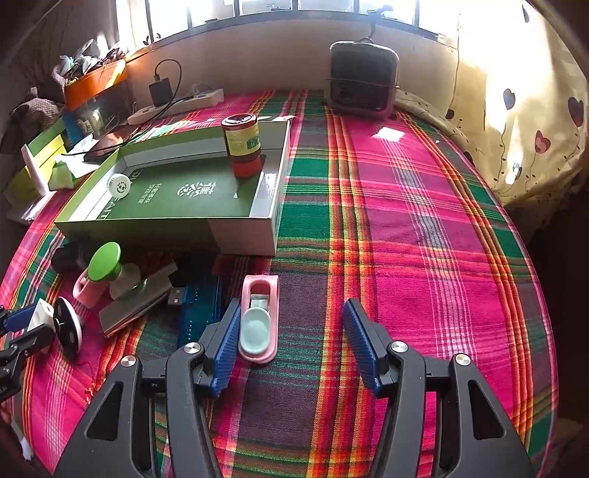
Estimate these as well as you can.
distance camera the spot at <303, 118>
0.311 metres.
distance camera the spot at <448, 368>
0.061 metres.
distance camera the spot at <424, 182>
0.205 metres.
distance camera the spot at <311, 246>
0.155 metres.
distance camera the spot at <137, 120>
0.397 metres.
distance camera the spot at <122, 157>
0.234 metres.
